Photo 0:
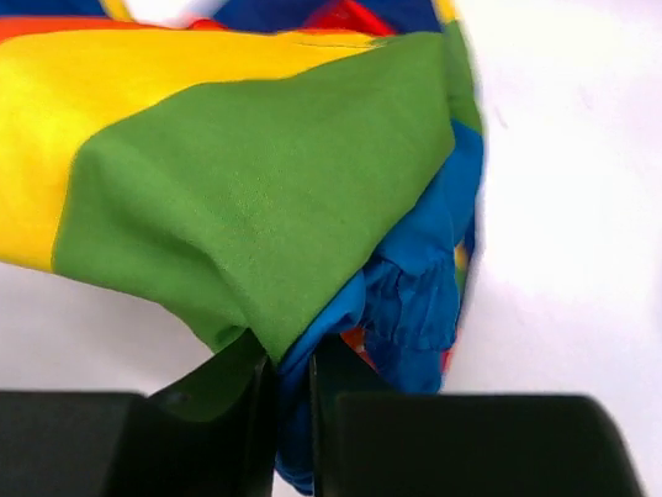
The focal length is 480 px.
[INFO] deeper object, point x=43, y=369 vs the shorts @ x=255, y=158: point x=43, y=369
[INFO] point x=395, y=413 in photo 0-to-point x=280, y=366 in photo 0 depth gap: 6.3 centimeters
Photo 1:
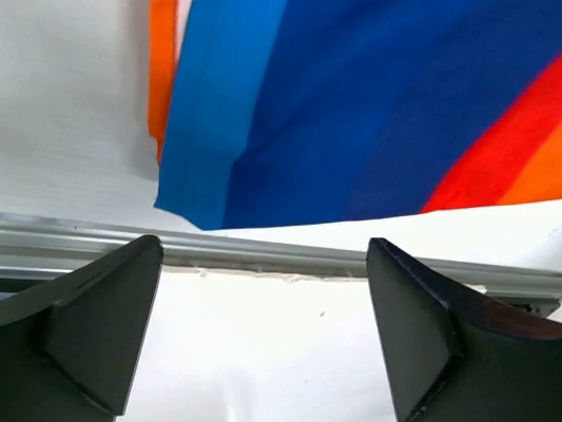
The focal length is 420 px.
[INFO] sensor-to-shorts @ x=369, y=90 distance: 21.9 centimeters
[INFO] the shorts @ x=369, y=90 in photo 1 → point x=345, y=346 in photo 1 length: 31.4 centimeters
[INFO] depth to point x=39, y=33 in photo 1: 16.1 centimeters
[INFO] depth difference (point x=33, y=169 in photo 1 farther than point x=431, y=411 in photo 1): 11.1 centimeters
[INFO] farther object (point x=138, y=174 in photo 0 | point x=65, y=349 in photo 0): point x=65, y=349 in photo 0
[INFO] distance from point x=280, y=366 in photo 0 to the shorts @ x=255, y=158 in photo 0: 5.6 centimeters
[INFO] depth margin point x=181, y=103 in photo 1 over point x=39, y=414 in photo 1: 11.7 centimeters
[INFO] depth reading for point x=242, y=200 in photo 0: 11.8 centimeters
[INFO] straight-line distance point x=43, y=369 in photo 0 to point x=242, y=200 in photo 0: 49.1 centimeters
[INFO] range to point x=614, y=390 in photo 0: 38.5 centimeters
